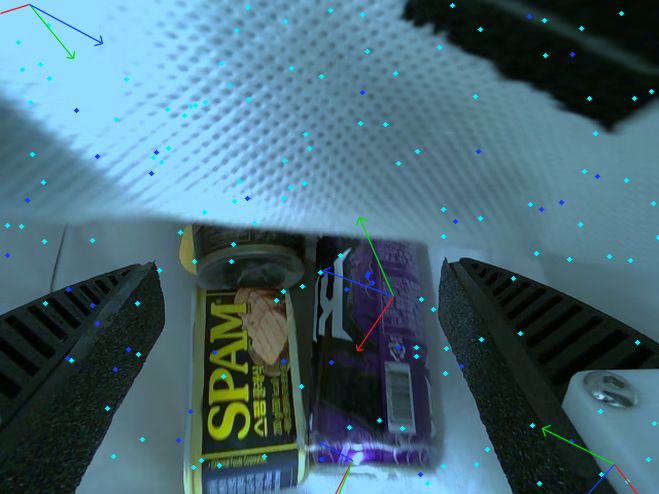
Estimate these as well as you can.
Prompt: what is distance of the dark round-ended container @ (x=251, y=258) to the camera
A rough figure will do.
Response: Around 8 inches.

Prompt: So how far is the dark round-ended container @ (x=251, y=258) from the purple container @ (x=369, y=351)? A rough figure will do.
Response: Around 3 inches.

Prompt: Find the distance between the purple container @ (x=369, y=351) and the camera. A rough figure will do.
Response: Around 7 inches.

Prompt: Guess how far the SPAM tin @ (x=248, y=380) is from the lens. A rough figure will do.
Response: Around 7 inches.

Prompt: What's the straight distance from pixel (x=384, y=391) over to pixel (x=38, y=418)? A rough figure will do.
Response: Around 5 inches.

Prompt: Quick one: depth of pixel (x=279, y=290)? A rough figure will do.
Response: Around 8 inches.

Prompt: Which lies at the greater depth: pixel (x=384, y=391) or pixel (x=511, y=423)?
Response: Pixel (x=384, y=391).

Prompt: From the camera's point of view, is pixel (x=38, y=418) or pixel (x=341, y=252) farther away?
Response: Pixel (x=341, y=252).

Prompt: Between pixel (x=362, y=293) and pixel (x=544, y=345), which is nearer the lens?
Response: Pixel (x=544, y=345).

